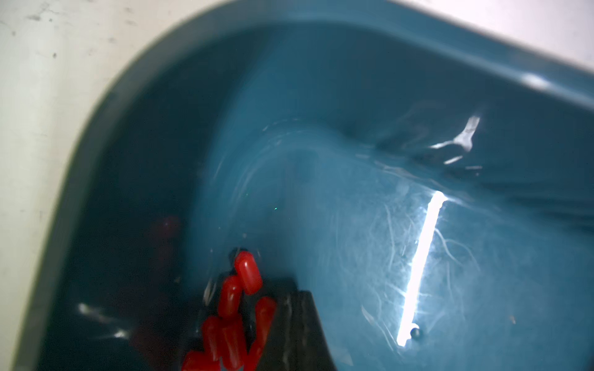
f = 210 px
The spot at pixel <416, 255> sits 10.0 centimeters from the camera.
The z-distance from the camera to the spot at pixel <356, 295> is 10.3 centimeters.
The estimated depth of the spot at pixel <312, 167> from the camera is 9.9 centimeters.
